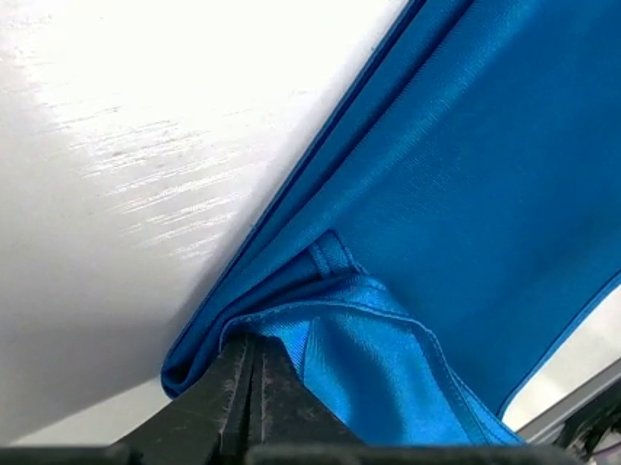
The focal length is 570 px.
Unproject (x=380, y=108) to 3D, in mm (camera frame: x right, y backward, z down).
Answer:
(16, -136, -29)

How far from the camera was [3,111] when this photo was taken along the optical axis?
87mm

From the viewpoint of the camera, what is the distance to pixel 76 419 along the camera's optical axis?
0.427 feet

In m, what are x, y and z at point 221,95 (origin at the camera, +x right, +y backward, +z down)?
(-0.017, -0.111, -0.026)

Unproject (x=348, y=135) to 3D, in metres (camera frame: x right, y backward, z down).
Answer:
(0.009, -0.134, -0.022)

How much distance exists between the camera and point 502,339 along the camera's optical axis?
0.260 m

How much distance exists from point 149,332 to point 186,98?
0.056 m

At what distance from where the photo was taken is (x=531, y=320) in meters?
0.266

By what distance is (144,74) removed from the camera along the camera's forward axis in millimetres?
99

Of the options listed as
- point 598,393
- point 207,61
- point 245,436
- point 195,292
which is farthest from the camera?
point 598,393

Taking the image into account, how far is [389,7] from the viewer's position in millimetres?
125

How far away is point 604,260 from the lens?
27.5cm

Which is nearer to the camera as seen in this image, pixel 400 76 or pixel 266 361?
pixel 266 361

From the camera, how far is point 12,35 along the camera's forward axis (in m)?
0.083

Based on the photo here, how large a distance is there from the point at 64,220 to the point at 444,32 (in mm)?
94

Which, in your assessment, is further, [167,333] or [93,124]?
[167,333]

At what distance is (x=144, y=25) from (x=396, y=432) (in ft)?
0.527

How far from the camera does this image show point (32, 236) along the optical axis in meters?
0.101

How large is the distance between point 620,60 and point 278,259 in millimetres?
131

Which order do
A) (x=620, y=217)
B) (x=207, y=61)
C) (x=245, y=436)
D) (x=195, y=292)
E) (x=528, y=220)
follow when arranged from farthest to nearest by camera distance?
(x=620, y=217) > (x=528, y=220) > (x=195, y=292) > (x=207, y=61) > (x=245, y=436)

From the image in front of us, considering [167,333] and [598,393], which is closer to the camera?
[167,333]

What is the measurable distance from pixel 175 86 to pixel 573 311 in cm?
24.9

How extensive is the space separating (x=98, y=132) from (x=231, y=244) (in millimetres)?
44
